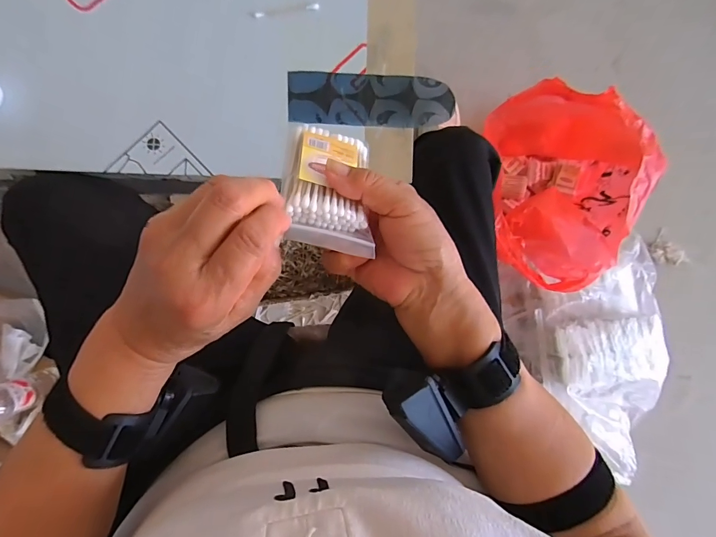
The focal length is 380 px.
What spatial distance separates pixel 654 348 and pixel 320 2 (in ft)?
2.57

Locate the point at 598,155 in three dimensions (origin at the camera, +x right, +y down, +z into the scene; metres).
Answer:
(0.545, -0.256, 0.854)

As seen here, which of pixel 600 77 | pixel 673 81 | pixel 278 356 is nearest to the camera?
pixel 278 356

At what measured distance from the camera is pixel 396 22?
438 mm

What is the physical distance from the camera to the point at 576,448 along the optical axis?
25.3cm

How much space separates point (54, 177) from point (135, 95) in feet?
0.41

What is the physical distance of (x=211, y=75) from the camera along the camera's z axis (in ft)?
1.40

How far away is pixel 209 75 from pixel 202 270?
341mm

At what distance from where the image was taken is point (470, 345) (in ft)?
0.81

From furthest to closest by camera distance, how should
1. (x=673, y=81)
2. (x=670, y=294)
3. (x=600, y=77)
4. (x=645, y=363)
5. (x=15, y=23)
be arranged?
1. (x=670, y=294)
2. (x=673, y=81)
3. (x=600, y=77)
4. (x=645, y=363)
5. (x=15, y=23)

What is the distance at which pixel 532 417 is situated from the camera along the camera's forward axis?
24.9 cm

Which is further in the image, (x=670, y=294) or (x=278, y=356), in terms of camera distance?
(x=670, y=294)

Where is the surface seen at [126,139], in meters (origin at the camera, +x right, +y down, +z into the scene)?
(-0.256, -0.142, 0.416)

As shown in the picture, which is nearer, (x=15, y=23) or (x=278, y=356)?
(x=278, y=356)

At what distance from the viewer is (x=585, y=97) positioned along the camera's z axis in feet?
2.23

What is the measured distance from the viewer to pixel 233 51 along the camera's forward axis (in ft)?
1.40

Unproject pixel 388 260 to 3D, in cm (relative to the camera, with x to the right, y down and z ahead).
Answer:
(2.1, -0.5, 25.6)

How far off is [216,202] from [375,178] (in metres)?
0.10

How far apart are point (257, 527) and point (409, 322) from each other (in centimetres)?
14.4

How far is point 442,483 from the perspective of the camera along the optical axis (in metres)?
0.20

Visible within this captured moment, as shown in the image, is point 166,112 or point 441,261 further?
point 166,112

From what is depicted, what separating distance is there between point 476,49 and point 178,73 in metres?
0.73

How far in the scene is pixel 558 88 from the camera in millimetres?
688
